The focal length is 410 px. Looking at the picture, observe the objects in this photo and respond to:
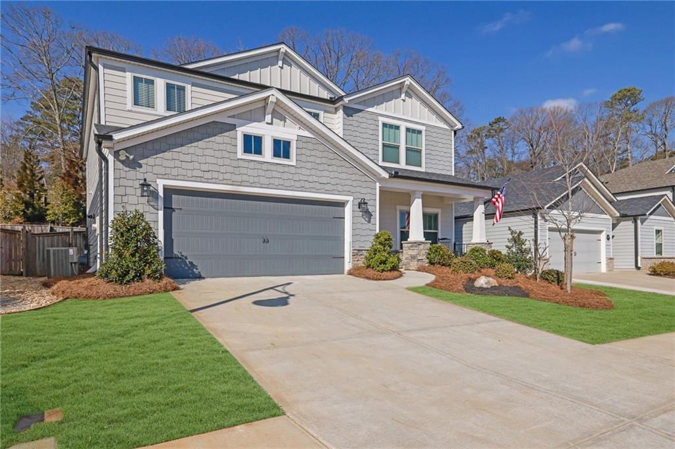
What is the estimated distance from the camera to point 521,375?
483cm

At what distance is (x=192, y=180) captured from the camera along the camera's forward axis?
34.3 ft

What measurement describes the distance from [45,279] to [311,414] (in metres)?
11.0

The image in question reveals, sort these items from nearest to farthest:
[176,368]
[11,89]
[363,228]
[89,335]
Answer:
[176,368]
[89,335]
[363,228]
[11,89]

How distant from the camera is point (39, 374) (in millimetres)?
4137

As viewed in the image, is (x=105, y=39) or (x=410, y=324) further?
(x=105, y=39)

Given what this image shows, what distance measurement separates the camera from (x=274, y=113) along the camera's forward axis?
11664 millimetres

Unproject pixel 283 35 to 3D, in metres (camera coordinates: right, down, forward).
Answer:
(-4.03, -14.15, 30.59)

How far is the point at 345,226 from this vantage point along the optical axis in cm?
1300

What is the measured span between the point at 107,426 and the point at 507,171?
4059 cm

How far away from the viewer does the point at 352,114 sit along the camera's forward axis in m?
15.2

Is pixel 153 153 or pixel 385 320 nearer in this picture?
pixel 385 320

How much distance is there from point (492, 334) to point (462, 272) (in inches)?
241

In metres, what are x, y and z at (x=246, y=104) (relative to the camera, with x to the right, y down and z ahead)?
(-2.49, -3.28, 11.14)

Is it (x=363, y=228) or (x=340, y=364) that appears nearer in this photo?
(x=340, y=364)

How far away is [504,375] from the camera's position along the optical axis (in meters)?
4.81

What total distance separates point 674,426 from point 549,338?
9.93 ft

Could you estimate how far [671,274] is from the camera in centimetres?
1816

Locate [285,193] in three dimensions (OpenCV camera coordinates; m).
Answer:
(-1.49, -0.89, 11.77)

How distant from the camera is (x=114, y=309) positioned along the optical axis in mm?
6918

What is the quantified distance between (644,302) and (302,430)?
11.0m

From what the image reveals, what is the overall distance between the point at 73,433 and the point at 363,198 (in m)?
10.8

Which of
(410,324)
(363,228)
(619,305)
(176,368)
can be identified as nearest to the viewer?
(176,368)
